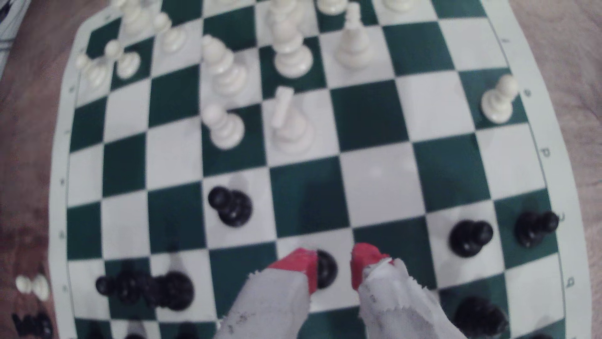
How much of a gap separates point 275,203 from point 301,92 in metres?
0.063

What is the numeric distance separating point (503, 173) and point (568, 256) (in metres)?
0.064

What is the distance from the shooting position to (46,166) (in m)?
0.224

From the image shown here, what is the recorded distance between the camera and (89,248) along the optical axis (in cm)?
20.1

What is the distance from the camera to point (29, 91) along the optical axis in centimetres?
25.2

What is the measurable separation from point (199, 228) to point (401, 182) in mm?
106

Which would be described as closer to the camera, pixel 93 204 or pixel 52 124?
pixel 93 204

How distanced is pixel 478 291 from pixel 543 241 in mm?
46

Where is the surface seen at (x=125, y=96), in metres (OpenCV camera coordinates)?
(-0.127, -0.054, 0.225)

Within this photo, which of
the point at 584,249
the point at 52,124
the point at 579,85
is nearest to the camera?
the point at 584,249

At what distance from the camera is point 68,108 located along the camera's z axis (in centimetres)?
23.3

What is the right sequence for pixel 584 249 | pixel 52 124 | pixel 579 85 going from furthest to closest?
pixel 52 124 > pixel 579 85 > pixel 584 249

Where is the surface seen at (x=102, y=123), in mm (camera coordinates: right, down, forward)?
(-144, -36, 223)

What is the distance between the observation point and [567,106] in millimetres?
185

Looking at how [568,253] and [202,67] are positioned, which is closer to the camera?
[568,253]

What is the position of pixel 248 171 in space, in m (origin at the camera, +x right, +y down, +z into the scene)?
(-0.035, -0.003, 0.200)

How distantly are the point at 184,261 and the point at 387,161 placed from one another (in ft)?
0.386

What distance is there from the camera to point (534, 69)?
0.634ft

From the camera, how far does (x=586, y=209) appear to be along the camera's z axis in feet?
0.552

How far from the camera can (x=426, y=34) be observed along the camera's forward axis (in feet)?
0.682

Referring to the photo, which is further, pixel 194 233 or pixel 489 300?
pixel 194 233

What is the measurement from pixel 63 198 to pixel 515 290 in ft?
0.932

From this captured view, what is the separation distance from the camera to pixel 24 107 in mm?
248
